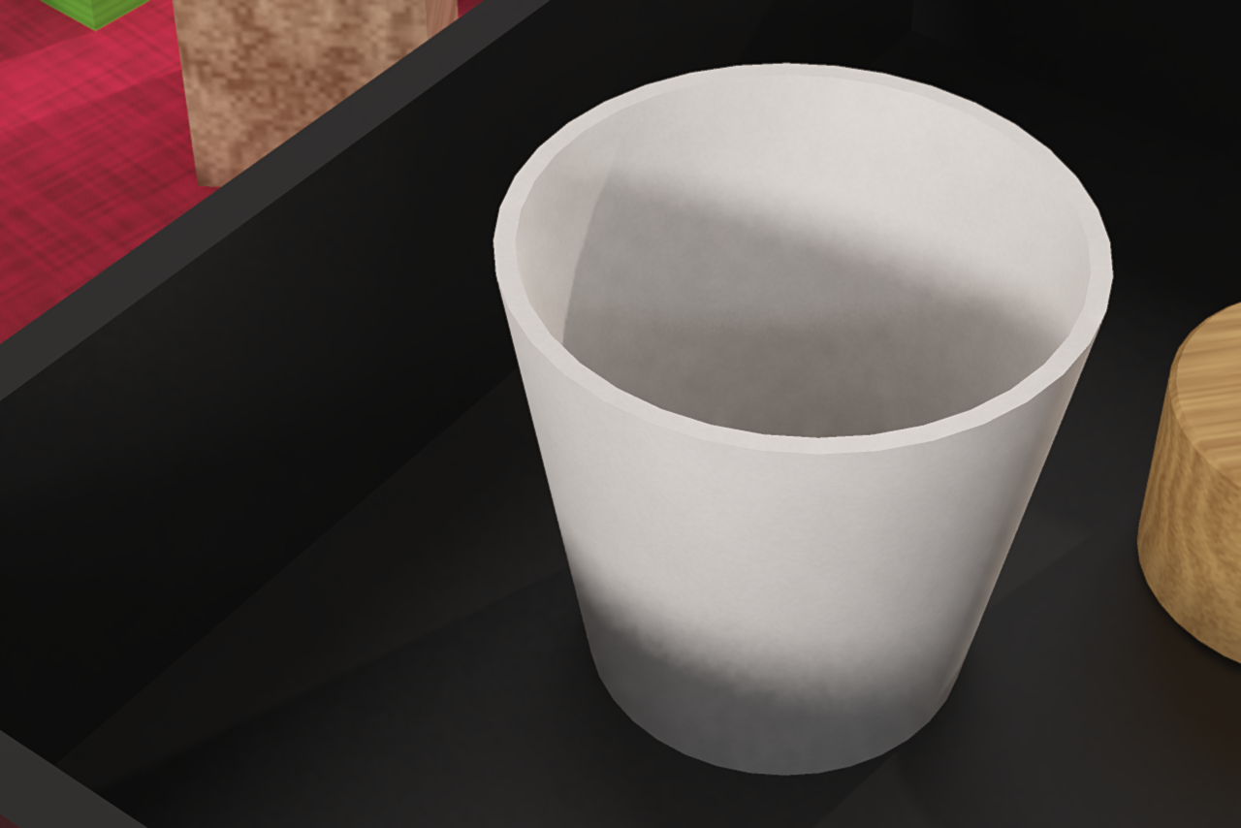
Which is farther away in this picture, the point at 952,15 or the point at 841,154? the point at 952,15
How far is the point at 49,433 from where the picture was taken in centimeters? 35.0 cm
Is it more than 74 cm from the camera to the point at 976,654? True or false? false
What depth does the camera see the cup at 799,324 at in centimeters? 40.4 cm
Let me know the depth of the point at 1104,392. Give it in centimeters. 44.7 cm
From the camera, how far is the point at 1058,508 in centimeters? 42.6 cm
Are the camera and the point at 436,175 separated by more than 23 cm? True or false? true
